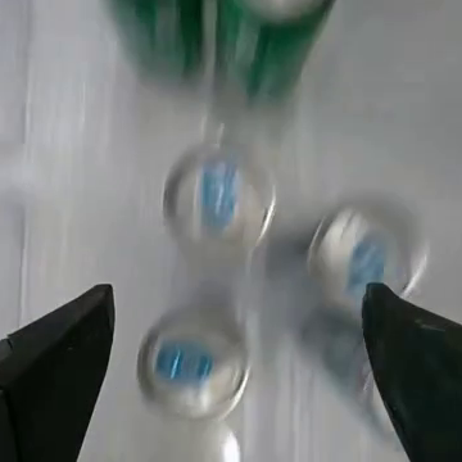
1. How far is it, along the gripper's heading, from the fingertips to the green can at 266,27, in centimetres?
15.9 cm more.
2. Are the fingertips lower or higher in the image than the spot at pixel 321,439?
In the image, the fingertips appear higher than the spot at pixel 321,439.
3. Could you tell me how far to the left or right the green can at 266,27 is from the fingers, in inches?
1.0 in right.
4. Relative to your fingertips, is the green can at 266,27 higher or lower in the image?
In the image, the green can at 266,27 appears higher than the fingertips.
